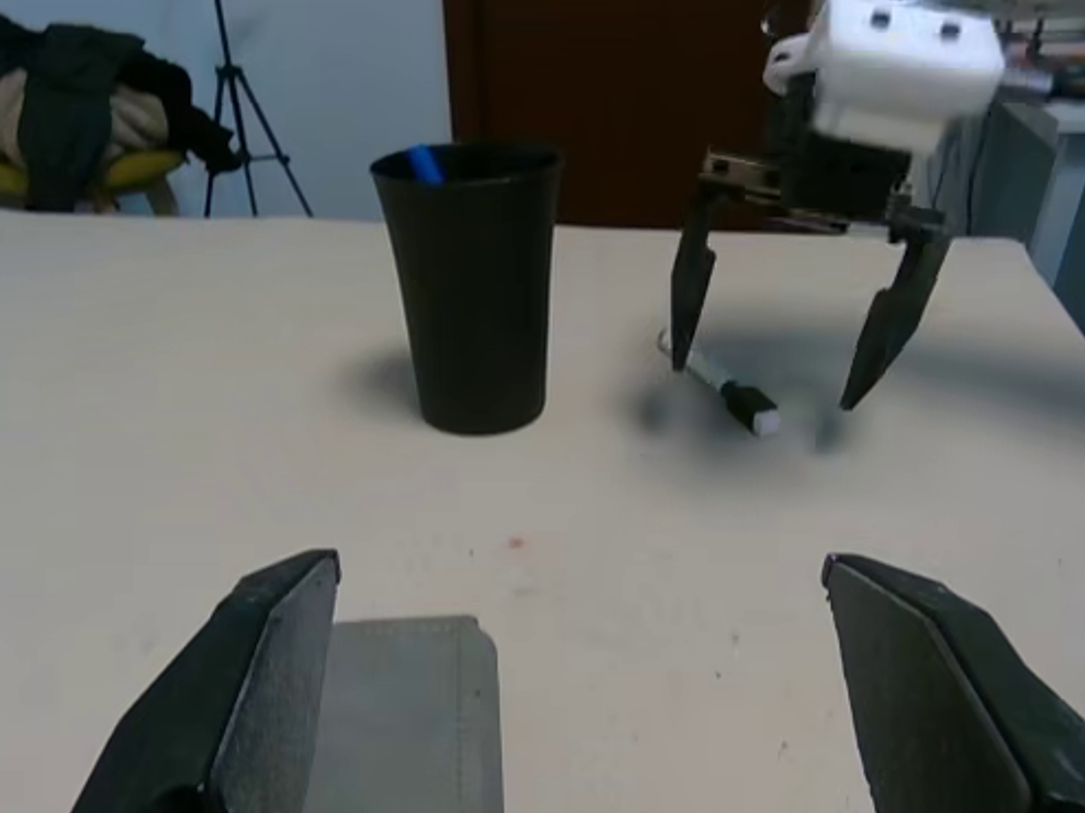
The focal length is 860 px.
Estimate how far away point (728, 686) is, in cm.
25.6
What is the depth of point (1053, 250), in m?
1.26
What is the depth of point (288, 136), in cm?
221.2
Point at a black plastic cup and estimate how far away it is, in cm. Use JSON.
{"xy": [472, 235], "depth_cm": 33.4}
